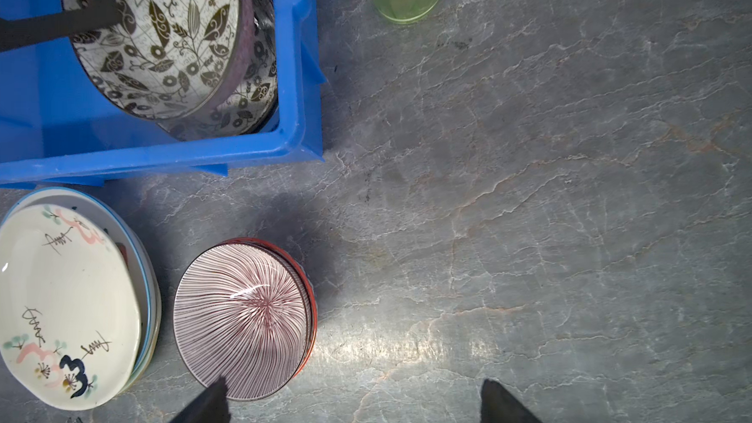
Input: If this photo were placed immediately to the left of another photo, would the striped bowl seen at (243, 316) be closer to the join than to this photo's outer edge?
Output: No.
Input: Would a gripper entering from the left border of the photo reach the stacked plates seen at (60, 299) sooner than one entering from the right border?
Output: Yes.
